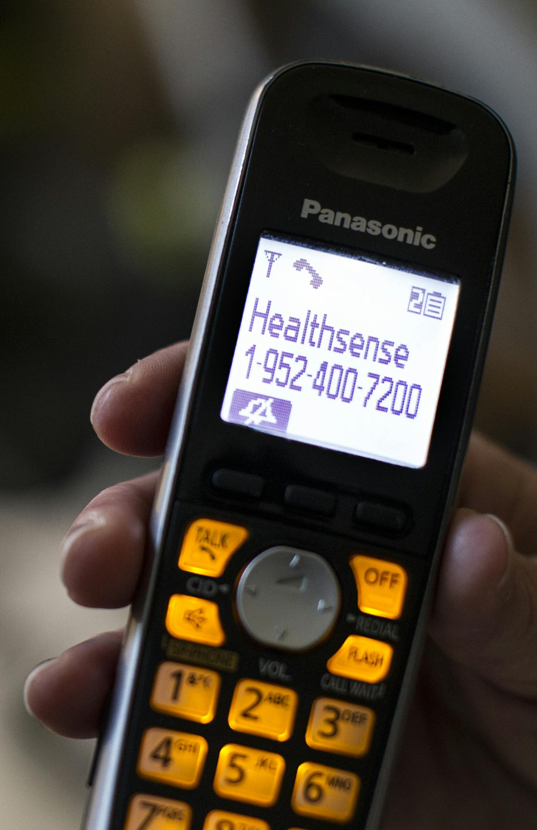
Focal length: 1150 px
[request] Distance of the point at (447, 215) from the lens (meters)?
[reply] 0.21m.
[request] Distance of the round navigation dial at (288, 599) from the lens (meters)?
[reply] 0.20m.
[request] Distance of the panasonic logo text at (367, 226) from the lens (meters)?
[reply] 0.21m.
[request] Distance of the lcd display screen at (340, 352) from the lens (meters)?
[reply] 0.20m.
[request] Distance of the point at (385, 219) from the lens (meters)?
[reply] 0.21m.
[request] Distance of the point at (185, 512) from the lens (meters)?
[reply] 0.20m.
